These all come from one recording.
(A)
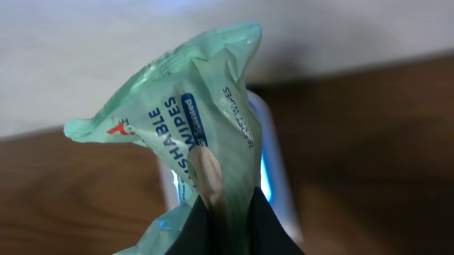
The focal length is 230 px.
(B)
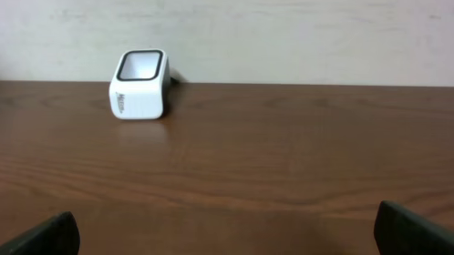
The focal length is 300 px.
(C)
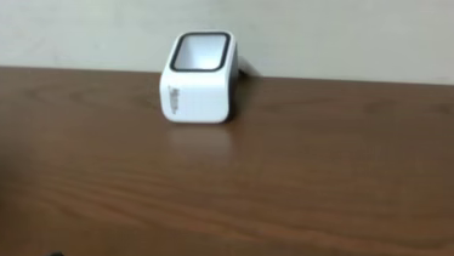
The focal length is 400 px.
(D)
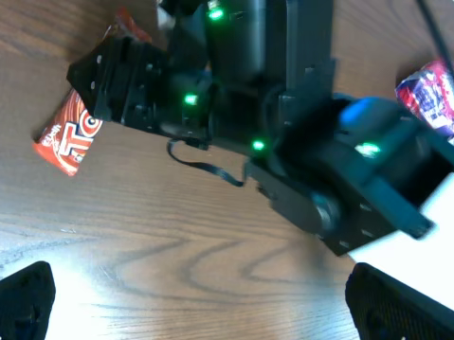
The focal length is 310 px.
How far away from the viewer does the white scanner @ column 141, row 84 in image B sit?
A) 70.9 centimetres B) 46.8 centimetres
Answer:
B
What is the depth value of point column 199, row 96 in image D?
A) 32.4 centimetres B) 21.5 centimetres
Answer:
B
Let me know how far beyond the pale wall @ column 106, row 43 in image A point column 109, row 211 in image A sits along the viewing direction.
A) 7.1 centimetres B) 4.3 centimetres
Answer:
A
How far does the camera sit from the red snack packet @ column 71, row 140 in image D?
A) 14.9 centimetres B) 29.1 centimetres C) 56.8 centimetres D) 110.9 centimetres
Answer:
B
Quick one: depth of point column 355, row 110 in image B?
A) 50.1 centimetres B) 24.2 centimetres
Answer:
A
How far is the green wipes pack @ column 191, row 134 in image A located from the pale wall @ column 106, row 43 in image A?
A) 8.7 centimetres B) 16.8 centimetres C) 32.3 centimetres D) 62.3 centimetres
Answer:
B
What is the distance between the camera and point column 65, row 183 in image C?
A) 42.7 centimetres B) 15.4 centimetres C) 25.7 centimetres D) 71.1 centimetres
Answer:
A
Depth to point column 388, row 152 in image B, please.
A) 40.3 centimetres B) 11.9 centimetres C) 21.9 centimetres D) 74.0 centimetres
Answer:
A
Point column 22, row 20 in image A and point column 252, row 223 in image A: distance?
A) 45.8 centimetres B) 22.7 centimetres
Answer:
B
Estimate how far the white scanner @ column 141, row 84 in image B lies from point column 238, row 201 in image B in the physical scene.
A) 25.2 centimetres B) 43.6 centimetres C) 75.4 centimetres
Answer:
A
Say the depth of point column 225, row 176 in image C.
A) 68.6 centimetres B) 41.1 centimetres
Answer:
B
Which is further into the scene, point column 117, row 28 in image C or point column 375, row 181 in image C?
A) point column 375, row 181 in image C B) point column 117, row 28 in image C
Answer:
B
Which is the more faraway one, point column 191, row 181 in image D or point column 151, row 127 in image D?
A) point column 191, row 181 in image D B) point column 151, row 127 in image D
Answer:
A
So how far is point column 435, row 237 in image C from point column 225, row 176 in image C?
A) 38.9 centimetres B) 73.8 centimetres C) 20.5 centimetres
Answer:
C
